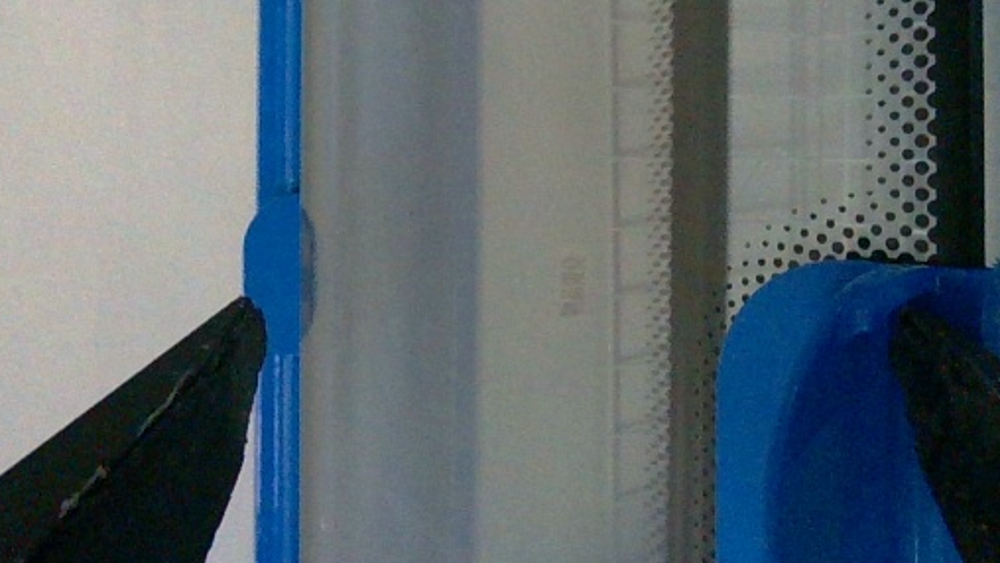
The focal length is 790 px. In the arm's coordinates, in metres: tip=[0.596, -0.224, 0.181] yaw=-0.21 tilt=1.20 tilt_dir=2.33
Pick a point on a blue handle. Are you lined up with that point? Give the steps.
Blue handle: at (829, 451)
Spot straight below the gripper: (715, 324)
Gap right in the image ≈ 0.020 m
Gap up in the image ≈ -0.012 m
Image right, in the arm's axes = (cos(yaw), sin(yaw)) = (cos(-0.21), sin(-0.21)) = (0.978, -0.208)
Image up, in the arm's axes = (-sin(yaw), cos(yaw)) = (0.208, 0.978)
Move = gap right × image right + gap up × image up = 0.020 × (0.978, -0.208) + (-0.012) × (0.208, 0.978) = (0.017, -0.016) m
Target = tip + move = (0.596, -0.224) + (0.017, -0.016) = (0.613, -0.240) m
Distance to move = √(0.017² + (-0.016)²) = 0.023 m
Lined up (within 0.02 m)? 0.023 ≥ 0.02, so no
